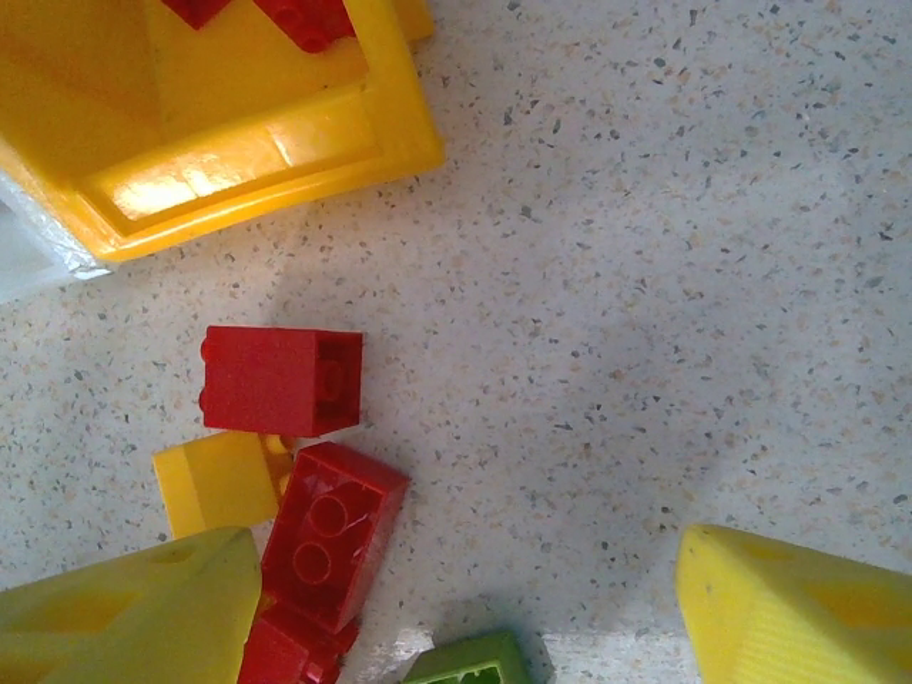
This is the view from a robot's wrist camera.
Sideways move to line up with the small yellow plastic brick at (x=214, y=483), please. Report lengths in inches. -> 3.1 left
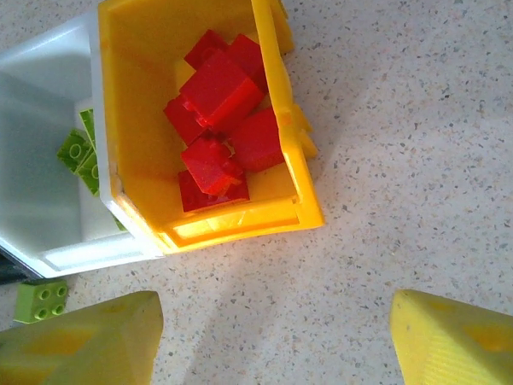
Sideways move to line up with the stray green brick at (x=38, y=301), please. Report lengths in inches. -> 7.9 left
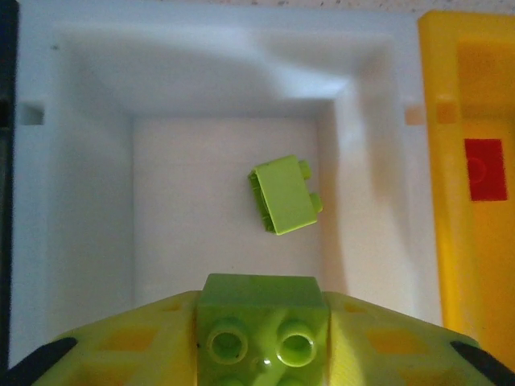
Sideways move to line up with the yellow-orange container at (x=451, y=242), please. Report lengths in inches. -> 2.2 right
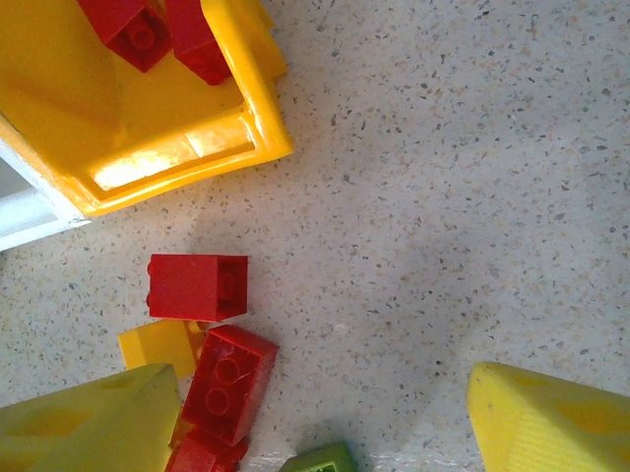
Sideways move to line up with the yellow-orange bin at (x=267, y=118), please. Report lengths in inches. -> 0.9 left
